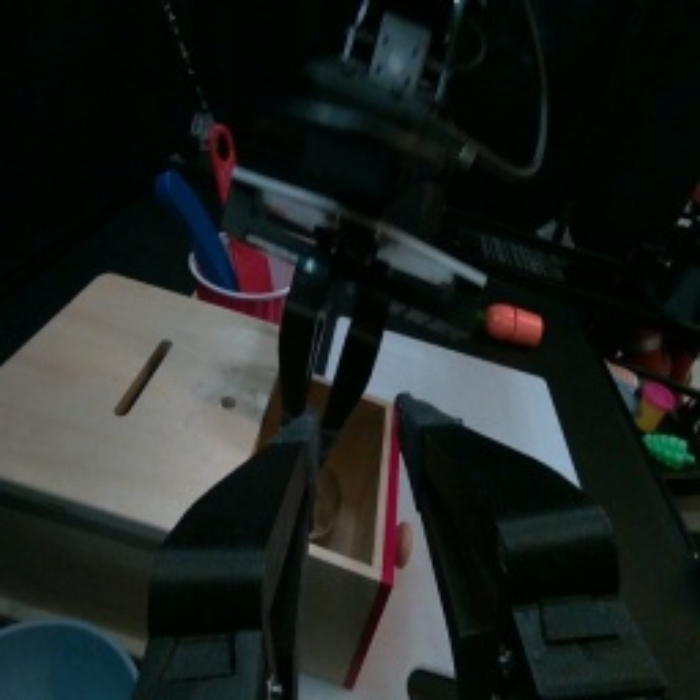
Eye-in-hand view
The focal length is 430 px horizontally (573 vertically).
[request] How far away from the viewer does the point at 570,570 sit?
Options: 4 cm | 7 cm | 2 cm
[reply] 7 cm
